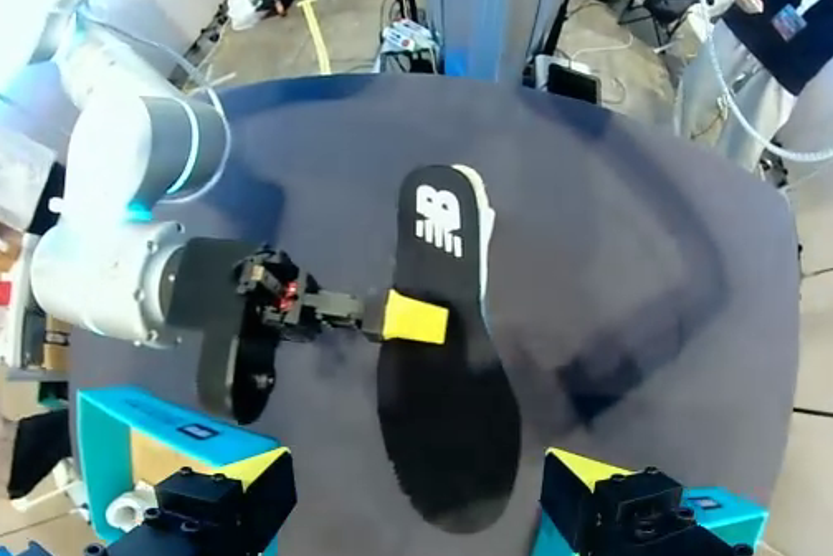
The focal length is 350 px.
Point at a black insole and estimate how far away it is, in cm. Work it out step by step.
Position in the image: (447, 397)
Edges: (378, 363), (489, 342)
Span in the image = √((489 − 378)² + (363 − 342)²) = 113 px
Actual span ≈ 7.0 cm
Distance = focal length × actual span / span in the image = 350 × 7.0 / 113 = 21.7 cm
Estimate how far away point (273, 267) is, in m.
0.181
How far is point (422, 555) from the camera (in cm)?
44.4
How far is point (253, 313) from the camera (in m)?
0.186
